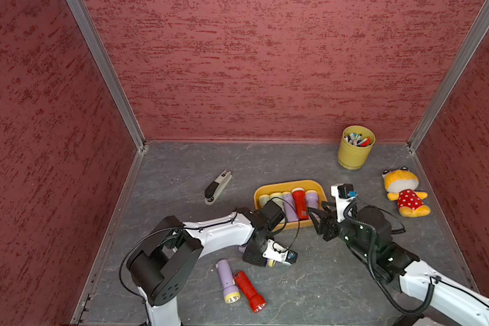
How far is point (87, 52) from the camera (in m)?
0.912
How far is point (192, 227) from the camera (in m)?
0.531
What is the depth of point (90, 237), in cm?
93.3
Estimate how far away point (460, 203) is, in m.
0.982
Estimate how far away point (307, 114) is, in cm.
115.0
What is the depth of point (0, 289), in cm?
60.8
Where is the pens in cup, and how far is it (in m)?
(357, 140), 1.102 m
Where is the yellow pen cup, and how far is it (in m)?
(355, 147), 1.032 m
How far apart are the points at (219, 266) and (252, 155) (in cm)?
49.0
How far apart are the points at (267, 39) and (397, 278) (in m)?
0.758
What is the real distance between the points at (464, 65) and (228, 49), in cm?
79.0
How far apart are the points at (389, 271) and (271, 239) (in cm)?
34.2
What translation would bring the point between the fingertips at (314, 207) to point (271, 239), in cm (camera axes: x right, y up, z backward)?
-12.1, -9.8, -2.7
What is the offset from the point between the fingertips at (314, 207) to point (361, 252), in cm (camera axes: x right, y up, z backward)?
8.1, -8.4, 14.9
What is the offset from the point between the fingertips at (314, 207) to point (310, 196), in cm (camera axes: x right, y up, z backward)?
2.1, 1.2, -20.9
